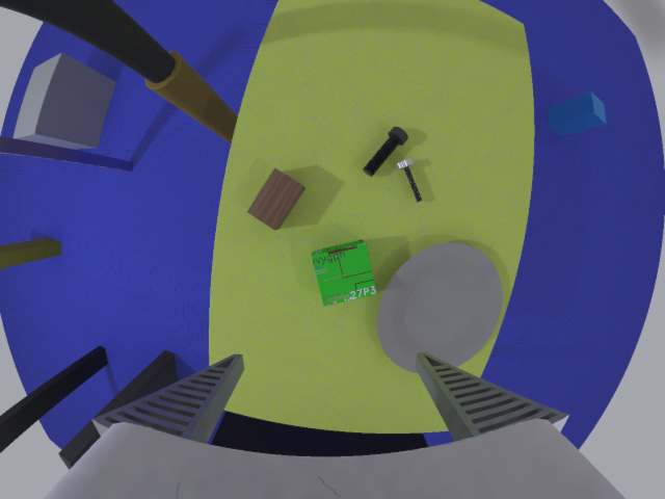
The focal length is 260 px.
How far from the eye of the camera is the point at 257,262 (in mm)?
421

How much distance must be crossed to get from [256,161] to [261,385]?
1.368ft

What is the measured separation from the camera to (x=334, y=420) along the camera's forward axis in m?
0.47

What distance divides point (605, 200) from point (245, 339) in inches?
108.06

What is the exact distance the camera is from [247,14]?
3.665 ft

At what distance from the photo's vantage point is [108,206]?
1.26m

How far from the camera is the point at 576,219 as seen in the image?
1.35 meters

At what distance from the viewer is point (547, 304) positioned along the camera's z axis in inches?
56.20

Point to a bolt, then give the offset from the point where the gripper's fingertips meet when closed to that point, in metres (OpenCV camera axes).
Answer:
(409, 177), offset (0.124, -0.164, 0.286)

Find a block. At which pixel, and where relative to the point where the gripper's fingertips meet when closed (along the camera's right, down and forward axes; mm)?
(275, 200), offset (-81, -121, 265)

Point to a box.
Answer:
(343,272)

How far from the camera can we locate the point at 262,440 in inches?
21.27

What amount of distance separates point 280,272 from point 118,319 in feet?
5.83

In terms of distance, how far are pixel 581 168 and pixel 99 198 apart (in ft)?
11.63

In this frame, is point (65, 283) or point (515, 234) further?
point (65, 283)

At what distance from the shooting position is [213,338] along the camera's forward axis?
0.44m

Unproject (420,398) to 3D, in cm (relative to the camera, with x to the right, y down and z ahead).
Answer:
(18.7, 31.7, 46.9)

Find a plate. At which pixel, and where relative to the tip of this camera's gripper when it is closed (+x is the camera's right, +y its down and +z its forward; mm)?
(440,306), offset (196, 53, 332)

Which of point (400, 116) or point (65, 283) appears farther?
point (65, 283)

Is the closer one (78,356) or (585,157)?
(585,157)

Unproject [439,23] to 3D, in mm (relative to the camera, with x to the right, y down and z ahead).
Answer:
(221, -468, 363)
